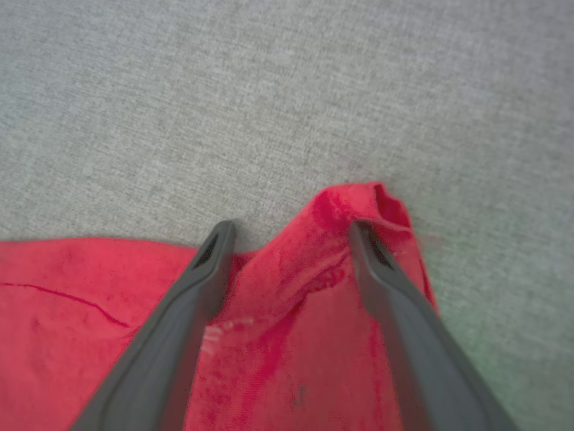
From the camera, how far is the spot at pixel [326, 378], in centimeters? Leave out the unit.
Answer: 9.1
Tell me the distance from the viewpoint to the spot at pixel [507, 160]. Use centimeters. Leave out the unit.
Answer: 9.3
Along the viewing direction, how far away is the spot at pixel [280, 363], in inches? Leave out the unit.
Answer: 3.7
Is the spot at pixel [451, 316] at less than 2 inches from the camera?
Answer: No.
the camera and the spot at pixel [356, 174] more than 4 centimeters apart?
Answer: Yes.
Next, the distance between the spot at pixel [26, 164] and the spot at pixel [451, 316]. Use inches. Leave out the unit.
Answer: 6.6
